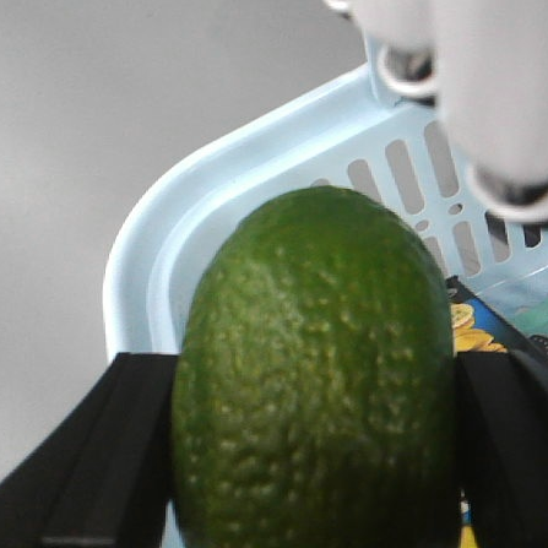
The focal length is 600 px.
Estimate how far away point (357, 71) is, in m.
0.240
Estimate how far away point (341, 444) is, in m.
0.091
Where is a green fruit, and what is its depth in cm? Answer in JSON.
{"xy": [314, 418], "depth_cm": 9.2}
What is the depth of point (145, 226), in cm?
21.6
